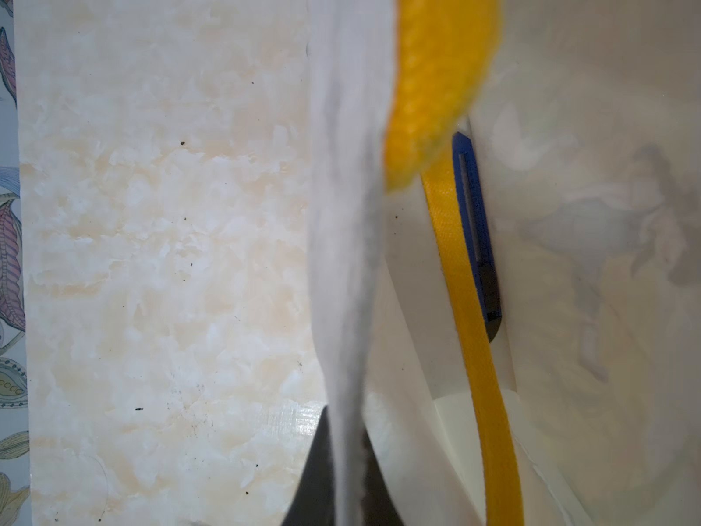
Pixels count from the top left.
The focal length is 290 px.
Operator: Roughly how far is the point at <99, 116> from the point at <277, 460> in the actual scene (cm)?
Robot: That's roughly 33.5 centimetres.
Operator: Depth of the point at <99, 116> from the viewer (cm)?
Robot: It's roughly 25.8 centimetres from the lens.
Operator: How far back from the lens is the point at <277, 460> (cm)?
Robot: It's 27.1 centimetres away.
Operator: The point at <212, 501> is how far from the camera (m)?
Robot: Around 0.277 metres.
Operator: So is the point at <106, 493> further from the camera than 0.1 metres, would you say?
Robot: yes
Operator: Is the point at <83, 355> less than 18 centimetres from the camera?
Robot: no
